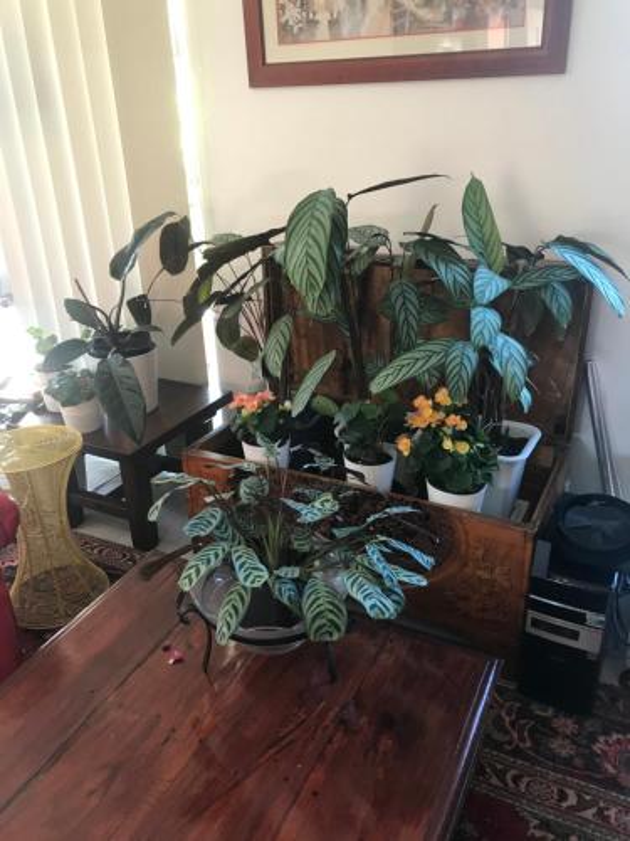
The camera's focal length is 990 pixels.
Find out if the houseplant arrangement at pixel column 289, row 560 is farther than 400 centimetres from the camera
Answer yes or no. No
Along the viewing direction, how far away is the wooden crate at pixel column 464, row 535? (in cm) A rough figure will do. 219
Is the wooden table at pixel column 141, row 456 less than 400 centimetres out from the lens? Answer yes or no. Yes
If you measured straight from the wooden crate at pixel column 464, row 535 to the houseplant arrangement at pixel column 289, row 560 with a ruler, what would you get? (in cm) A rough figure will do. 48
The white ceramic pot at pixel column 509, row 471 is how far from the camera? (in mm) 2281
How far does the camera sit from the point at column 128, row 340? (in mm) 2731
